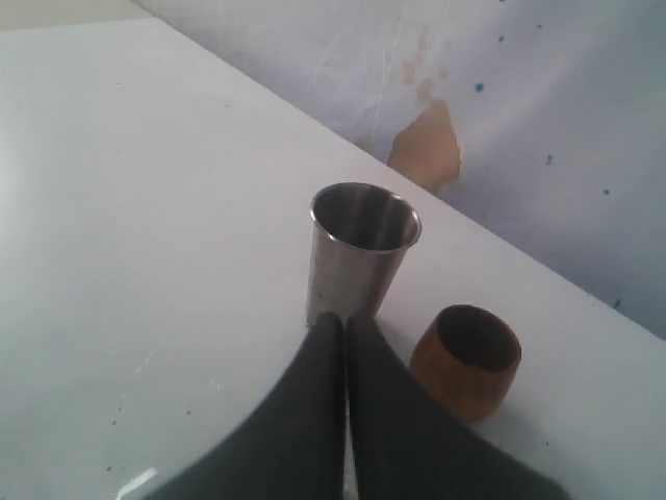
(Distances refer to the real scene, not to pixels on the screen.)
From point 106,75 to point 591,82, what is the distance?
0.626 meters

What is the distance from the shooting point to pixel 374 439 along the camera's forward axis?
69mm

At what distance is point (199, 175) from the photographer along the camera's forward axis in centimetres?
59.5

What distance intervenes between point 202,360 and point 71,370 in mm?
92

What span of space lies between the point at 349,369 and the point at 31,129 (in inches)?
24.68

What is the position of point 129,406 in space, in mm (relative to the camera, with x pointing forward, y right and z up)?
(363, -142, -126)

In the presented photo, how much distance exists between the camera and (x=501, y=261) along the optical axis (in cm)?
58.7

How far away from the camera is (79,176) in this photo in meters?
0.548

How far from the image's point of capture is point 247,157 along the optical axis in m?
0.648

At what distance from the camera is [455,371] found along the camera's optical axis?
361 millimetres

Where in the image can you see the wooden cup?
(467, 359)

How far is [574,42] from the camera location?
1.710ft

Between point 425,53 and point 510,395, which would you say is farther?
point 425,53

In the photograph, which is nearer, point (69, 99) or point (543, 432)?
point (543, 432)

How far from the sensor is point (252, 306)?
45.6 centimetres

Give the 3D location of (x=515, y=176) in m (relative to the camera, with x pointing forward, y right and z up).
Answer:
(0.617, 0.220, 0.060)

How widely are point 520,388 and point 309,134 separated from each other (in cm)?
44.1

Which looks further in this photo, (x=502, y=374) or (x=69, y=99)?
(x=69, y=99)
